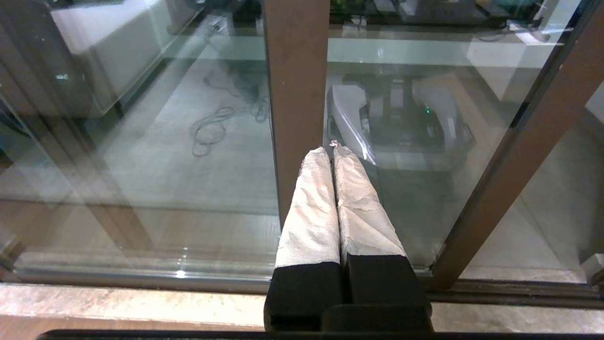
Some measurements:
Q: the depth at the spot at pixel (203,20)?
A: 0.402 metres
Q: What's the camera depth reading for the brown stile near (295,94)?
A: 0.443 metres
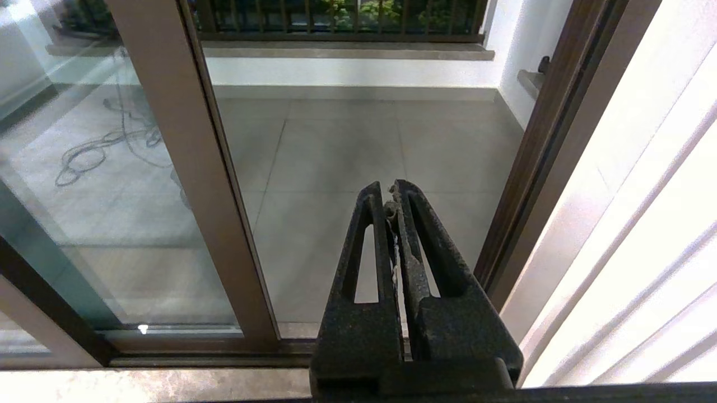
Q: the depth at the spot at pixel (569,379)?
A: 0.697 metres
